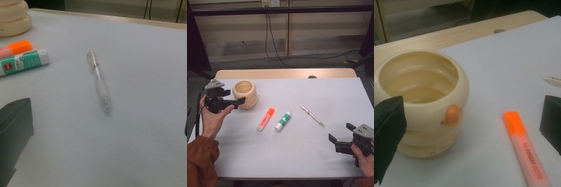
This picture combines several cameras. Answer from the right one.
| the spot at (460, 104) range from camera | 16 cm. |
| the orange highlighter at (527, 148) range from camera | 23 cm. |
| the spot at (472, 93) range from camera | 30 cm. |
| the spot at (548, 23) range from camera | 54 cm. |
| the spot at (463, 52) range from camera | 37 cm. |
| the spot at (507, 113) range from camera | 26 cm. |
